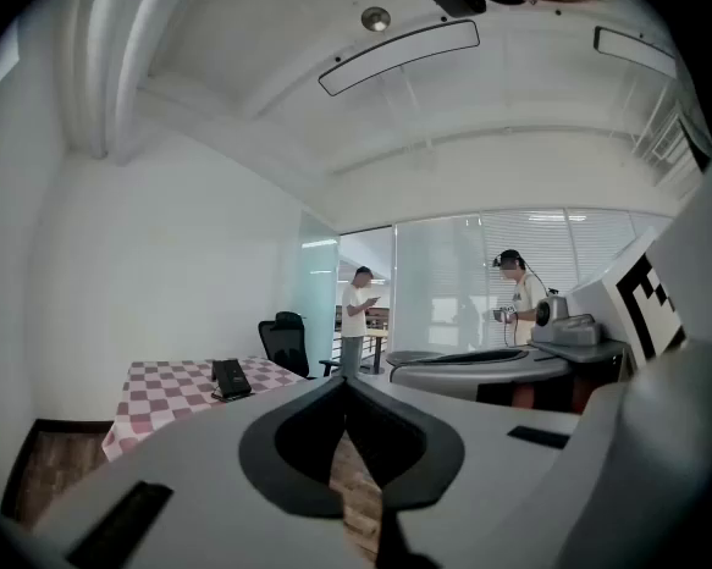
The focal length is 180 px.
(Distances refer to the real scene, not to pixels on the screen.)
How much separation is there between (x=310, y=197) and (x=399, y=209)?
53.08 inches

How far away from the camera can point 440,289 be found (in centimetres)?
214.0

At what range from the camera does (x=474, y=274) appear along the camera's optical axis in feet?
6.445

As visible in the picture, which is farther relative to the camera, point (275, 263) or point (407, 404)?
point (275, 263)

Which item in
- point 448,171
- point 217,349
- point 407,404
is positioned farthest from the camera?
point 448,171

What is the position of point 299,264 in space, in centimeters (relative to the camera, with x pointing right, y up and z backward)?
(-70.7, 25.6, -224.6)

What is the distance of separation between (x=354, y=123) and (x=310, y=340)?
9.879 feet

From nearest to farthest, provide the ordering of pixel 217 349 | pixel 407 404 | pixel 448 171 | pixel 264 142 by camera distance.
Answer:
pixel 407 404
pixel 217 349
pixel 264 142
pixel 448 171

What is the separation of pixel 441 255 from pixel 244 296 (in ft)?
7.449

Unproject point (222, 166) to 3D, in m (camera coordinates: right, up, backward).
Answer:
(-1.271, 1.157, -1.348)

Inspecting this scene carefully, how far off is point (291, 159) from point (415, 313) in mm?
2713

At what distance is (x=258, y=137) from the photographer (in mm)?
1708

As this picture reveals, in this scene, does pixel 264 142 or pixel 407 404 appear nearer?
pixel 407 404

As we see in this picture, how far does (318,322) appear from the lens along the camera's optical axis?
2512 mm

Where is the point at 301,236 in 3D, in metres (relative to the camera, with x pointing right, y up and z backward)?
(-0.701, 0.623, -2.256)

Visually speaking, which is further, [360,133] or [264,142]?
[360,133]

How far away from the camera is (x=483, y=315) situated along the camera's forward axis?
186.1cm

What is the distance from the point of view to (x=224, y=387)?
55.1cm

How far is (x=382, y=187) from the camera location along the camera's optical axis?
263.4 centimetres

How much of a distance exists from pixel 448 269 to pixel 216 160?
276.9 centimetres

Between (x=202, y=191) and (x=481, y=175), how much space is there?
3139 millimetres

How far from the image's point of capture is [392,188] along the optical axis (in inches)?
100.60

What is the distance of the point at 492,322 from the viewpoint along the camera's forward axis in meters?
1.783
